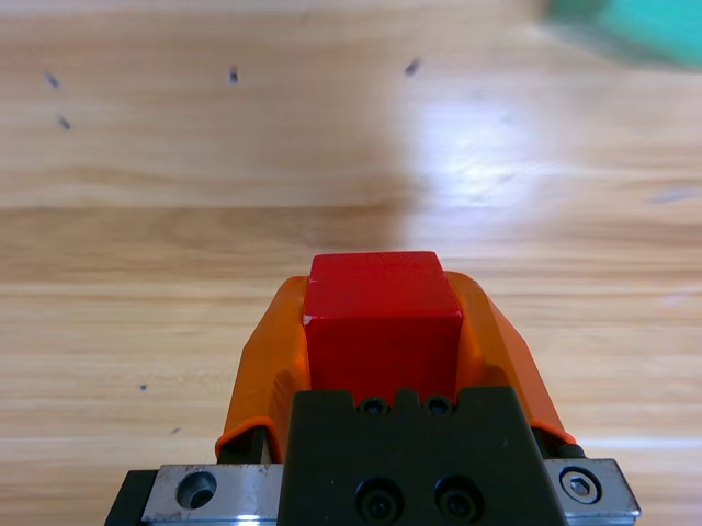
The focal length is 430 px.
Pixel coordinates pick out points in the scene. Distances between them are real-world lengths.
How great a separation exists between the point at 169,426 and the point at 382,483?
8.59 inches

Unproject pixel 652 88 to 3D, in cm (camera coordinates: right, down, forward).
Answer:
(11.5, -6.8, 16.2)

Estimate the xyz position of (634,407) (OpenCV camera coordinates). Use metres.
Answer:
(0.157, 0.078, 0.235)

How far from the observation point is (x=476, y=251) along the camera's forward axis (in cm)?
19.4

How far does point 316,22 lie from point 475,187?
0.292 ft

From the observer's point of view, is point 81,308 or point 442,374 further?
point 81,308

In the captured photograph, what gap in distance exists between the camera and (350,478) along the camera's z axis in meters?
0.064

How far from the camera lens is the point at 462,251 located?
19.4cm

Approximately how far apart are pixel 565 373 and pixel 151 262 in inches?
8.41

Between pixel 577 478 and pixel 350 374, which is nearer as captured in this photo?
pixel 577 478

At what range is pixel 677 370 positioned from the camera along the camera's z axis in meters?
0.223

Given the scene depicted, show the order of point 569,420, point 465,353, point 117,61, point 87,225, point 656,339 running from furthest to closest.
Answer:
point 569,420 → point 656,339 → point 87,225 → point 117,61 → point 465,353

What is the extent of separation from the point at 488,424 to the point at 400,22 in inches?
5.54

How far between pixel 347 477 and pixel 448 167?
140 mm

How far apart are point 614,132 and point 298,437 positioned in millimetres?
171

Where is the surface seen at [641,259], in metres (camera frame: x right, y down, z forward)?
(0.133, -0.003, 0.195)

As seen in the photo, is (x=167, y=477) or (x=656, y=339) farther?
(x=656, y=339)

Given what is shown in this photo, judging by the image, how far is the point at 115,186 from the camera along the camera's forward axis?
0.182m

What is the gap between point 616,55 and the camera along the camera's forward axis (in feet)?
0.516

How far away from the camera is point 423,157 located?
6.90 inches

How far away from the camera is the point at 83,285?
20.4 cm

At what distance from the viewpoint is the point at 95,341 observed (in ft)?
0.715

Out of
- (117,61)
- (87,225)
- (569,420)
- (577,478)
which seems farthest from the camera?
(569,420)
